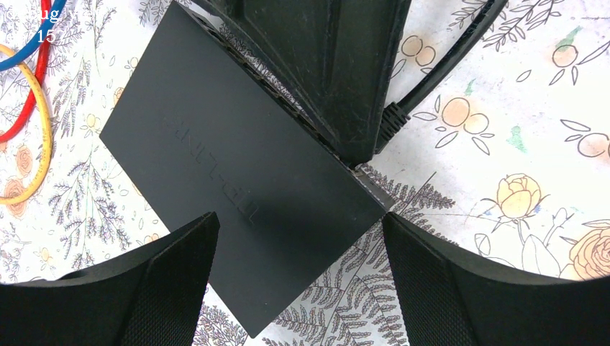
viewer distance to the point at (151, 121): 179 mm
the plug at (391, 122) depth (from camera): 130 mm
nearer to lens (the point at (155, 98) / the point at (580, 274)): the point at (580, 274)
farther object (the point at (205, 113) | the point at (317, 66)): the point at (205, 113)
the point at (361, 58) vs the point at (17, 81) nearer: the point at (361, 58)
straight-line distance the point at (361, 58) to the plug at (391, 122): 32 mm
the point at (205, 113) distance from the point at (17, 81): 243 mm
